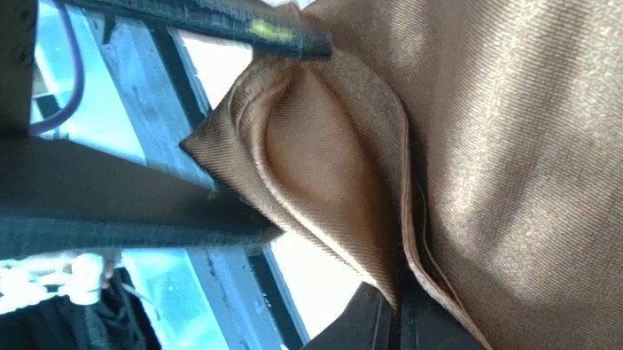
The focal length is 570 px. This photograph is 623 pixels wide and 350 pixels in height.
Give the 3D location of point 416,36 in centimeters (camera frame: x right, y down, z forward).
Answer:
(2.2, -2.8, 11.7)

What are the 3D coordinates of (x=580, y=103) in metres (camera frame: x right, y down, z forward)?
(0.043, -0.011, 0.086)

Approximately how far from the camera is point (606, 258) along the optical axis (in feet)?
0.294

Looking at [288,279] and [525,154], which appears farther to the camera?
[288,279]

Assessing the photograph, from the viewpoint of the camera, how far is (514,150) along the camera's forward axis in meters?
0.098

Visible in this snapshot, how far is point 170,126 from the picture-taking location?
336mm

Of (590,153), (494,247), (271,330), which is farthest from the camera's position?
(271,330)

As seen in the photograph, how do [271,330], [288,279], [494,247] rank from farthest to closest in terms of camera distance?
[271,330], [288,279], [494,247]

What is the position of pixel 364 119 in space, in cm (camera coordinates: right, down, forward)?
(1.2, -1.2, 13.0)

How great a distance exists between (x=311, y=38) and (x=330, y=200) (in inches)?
1.30

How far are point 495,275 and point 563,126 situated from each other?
35mm

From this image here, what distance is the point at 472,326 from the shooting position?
10.8 cm

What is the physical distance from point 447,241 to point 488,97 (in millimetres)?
34

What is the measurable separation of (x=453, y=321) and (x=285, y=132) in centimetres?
5.4

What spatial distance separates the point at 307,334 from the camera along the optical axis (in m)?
0.263

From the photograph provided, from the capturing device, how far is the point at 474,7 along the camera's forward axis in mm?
96

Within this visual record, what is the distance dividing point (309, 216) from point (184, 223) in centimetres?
2.7

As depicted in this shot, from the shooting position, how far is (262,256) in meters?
0.304

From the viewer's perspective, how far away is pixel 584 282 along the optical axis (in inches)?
3.73

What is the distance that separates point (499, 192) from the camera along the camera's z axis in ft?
0.340

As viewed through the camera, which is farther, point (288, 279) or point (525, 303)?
point (288, 279)

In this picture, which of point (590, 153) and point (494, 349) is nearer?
point (590, 153)
